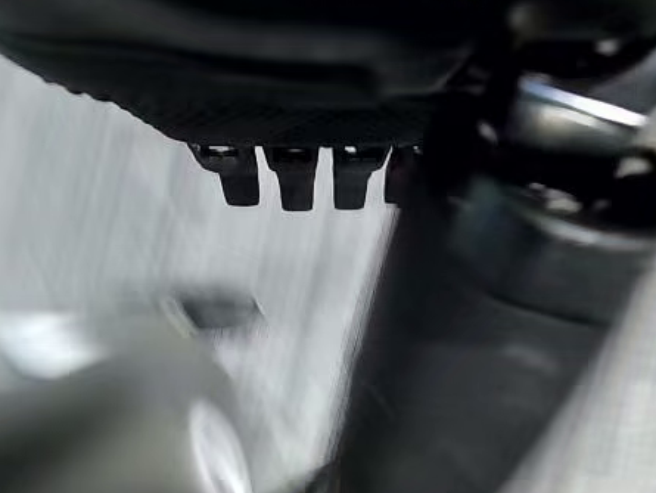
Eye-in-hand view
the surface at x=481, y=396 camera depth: 3 in
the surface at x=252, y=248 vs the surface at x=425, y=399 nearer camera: the surface at x=425, y=399
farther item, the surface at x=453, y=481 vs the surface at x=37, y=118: the surface at x=37, y=118
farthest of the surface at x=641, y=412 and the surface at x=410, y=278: the surface at x=641, y=412
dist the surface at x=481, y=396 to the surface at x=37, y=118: 27 in
